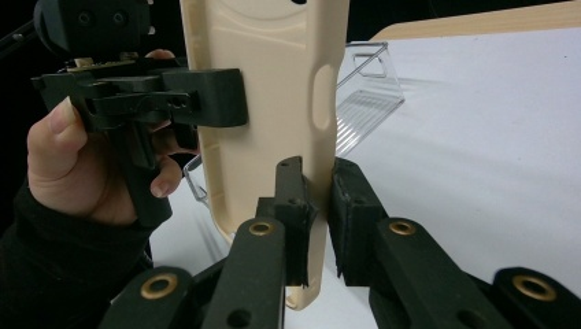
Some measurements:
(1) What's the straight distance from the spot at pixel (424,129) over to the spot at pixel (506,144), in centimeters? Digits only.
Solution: 7.5
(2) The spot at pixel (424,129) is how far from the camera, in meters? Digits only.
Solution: 0.300
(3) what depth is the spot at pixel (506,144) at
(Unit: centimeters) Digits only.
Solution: 23.8
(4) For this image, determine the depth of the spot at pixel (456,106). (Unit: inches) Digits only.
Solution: 11.8
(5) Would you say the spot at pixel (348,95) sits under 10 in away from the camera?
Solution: no
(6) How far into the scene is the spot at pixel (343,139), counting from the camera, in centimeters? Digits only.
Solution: 35.8
